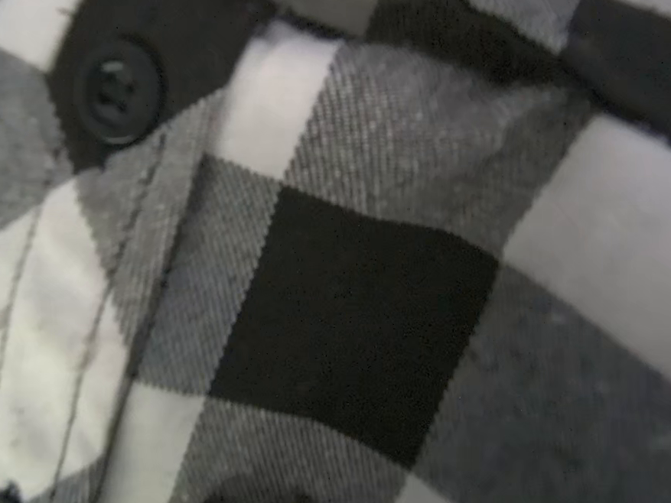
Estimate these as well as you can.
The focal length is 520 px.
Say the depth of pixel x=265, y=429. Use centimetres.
8.8
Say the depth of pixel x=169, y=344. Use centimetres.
8.5
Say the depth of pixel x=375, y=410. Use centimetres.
8.8
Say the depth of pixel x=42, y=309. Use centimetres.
8.1
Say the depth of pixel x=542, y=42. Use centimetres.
7.5
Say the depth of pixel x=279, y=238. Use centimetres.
8.2
